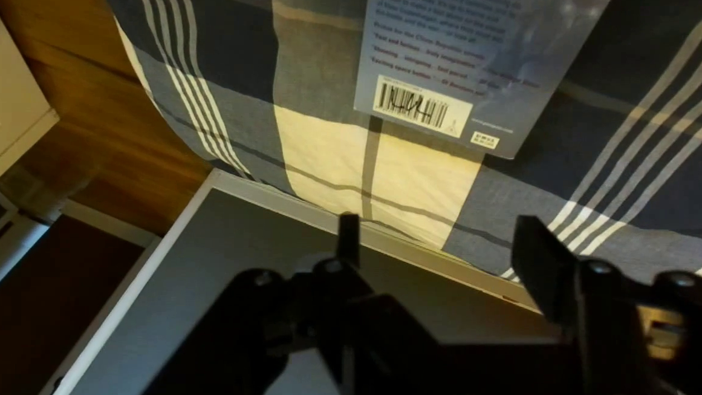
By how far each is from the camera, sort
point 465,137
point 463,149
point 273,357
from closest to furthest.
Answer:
point 273,357
point 465,137
point 463,149

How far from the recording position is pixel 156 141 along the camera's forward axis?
73.06 inches

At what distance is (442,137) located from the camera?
0.929 ft

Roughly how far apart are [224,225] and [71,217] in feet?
6.29

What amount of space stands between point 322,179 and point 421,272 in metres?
1.32

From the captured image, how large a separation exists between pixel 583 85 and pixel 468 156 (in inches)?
3.38

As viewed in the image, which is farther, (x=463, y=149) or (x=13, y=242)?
(x=13, y=242)

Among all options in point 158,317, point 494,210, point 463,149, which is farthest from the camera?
point 158,317

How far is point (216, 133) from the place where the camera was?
0.41 meters

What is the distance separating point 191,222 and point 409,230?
1464 mm

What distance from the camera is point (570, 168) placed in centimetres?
27.7

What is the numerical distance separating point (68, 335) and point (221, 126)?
295.3 cm

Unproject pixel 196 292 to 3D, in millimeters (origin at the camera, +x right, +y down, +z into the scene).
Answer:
(-556, 343, 1605)

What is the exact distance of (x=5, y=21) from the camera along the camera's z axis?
1.57 m

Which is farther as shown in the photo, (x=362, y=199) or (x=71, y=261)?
(x=71, y=261)

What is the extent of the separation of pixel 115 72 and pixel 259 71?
151.3cm

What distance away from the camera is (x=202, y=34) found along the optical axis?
311 millimetres

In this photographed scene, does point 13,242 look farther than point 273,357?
Yes

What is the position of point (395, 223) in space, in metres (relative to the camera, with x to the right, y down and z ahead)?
(0.042, 0.025, 0.420)

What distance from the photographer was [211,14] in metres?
0.30

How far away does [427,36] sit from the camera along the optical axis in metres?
0.23

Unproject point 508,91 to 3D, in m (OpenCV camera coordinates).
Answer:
(0.084, -0.057, 0.237)

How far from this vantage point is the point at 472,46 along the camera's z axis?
0.23 m
